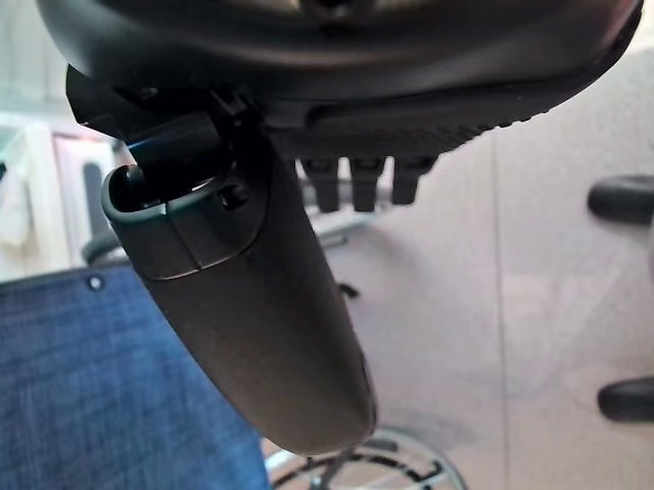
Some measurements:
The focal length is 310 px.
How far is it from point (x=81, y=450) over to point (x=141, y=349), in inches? 3.2 in
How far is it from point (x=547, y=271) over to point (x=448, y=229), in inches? 7.2 in
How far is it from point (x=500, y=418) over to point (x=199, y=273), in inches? 28.3 in
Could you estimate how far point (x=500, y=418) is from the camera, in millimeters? 599 mm
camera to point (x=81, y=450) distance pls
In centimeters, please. 23.4 cm
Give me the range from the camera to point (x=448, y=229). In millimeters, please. 633 mm
